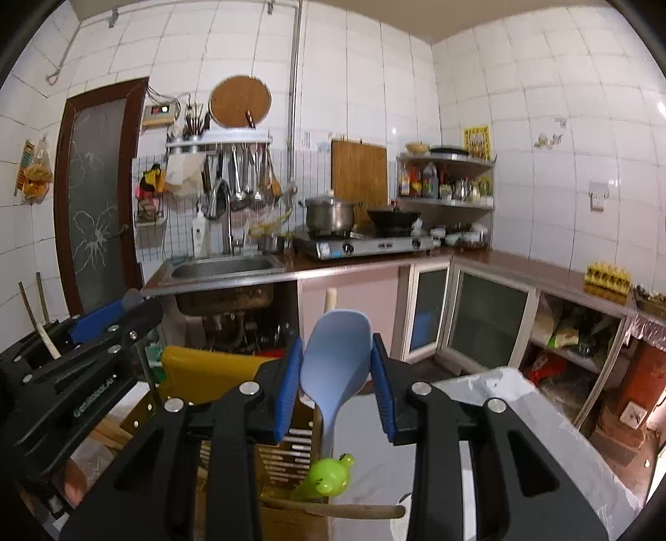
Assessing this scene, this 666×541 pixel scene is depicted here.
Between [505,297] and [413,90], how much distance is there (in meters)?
1.737

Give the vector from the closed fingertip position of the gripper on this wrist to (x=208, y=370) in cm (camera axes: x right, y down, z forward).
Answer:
(-8.5, 2.8, 1.9)

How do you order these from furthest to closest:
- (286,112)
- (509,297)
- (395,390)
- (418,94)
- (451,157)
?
(418,94), (451,157), (286,112), (509,297), (395,390)

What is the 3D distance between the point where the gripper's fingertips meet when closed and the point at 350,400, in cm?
23.5

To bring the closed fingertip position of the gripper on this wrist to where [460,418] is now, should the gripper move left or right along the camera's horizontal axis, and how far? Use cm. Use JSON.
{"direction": "right", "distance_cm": 3.9}

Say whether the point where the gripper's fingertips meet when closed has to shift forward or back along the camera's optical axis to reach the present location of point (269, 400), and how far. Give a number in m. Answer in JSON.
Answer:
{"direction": "back", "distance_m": 0.055}

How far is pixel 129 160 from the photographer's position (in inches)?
38.27

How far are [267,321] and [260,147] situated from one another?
0.966m

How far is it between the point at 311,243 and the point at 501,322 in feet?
3.381

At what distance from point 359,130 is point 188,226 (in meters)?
1.240

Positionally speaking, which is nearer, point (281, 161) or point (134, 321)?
point (134, 321)

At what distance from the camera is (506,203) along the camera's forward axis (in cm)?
145.9

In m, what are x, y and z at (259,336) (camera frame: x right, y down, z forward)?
(-0.412, 0.351, 1.344)

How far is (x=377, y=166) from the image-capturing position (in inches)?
64.60

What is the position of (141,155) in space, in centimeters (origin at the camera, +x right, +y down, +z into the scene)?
(-105.4, -64.8, 99.9)

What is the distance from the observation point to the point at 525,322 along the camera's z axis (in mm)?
952

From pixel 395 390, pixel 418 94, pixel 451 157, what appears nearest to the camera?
pixel 395 390

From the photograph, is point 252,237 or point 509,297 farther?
point 252,237

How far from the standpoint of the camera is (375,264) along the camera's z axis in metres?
1.115

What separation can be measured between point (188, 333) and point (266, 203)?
2.915 feet

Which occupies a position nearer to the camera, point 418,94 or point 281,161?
point 281,161

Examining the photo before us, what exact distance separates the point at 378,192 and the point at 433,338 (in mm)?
1030

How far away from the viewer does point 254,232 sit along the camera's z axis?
135.0 centimetres

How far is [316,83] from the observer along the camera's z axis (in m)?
1.323

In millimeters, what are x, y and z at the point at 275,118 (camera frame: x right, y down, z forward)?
(-343, -909, 1289)

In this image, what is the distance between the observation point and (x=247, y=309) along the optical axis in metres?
0.994

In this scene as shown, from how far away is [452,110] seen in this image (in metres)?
1.683
